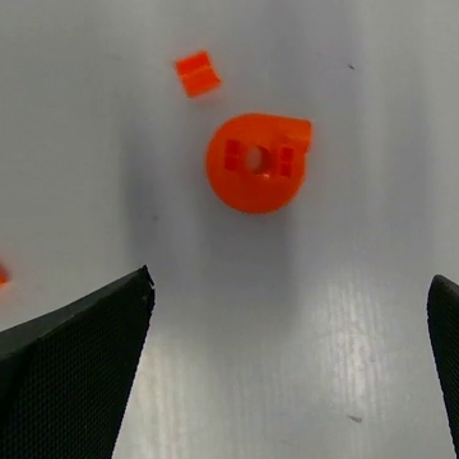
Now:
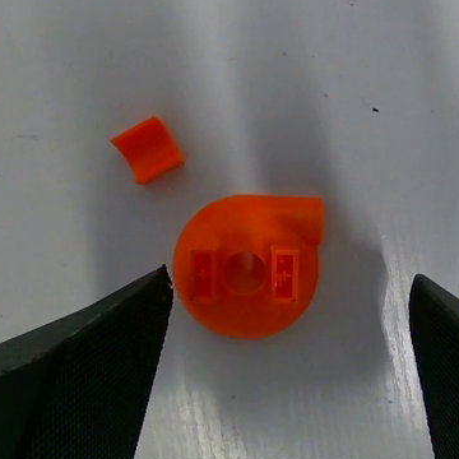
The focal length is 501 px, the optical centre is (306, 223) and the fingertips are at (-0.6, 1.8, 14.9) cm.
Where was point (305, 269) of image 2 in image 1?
[297, 164]
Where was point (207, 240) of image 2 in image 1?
[235, 136]
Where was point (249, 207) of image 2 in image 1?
[263, 120]
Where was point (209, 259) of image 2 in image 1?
[237, 146]
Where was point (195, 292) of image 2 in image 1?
[225, 166]
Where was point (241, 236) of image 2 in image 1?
[258, 136]
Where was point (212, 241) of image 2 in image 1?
[238, 137]
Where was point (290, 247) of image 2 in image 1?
[290, 146]
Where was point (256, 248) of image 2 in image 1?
[267, 145]
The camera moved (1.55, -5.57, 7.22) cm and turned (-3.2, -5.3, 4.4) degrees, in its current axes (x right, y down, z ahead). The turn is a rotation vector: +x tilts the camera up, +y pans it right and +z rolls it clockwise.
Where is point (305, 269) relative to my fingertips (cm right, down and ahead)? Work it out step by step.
Same point in image 1: (297, 164)
Lens distortion: small
Corrected for the turn = (297, 164) rotated by (3.2, 5.3, -4.4) degrees = (338, 134)
Disparity in y = 134 - 269 = -135 px
Pixels from centre = 134 - 223 = -89 px
Depth = (focal length * move down - pixels from centre * move ahead) / disparity = (501 * (-5.57) - (-89) * 7.22) / (-135) = (-2790.57 - (-642.58)) / (-135) = -2147.99 / (-135) = 15.9 cm
Right of the camera = (x - centre x) * depth / focal length = (305 - 306) * 15.9 / 501 = 0.0 cm
Down from the camera = (y - centre y) * depth / focal length = (269 - 223) * 15.9 / 501 = 1.5 cm
From the fingertips = (right, down, depth) - fingertips = (0.0, 1.5, 15.9) - (-0.6, 1.8, 14.9) = (0.6, -0.3, 1.0) cm
Would closing now pinch that exact spot? maybe
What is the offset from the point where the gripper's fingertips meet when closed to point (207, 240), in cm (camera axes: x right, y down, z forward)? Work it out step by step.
Same point in image 1: (235, 136)
Lens distortion: small
Corrected for the turn = (235, 136) rotated by (3.2, 5.3, -4.4) degrees = (274, 112)
Disparity in y = 112 - 240 = -128 px
Pixels from centre = 112 - 223 = -111 px
Depth = (focal length * move down - pixels from centre * move ahead) / disparity = (501 * (-5.57) - (-111) * 7.22) / (-128) = (-2790.57 - (-801.42)) / (-128) = -1989.15 / (-128) = 15.5 cm
Right of the camera = (x - centre x) * depth / focal length = (207 - 306) * 15.5 / 501 = -3.1 cm
Down from the camera = (y - centre y) * depth / focal length = (240 - 223) * 15.5 / 501 = 0.5 cm
From the fingertips = (right, down, depth) - fingertips = (-3.1, 0.5, 15.5) - (-0.6, 1.8, 14.9) = (-2.5, -1.3, 0.6) cm
Would closing now pinch that exact spot? maybe
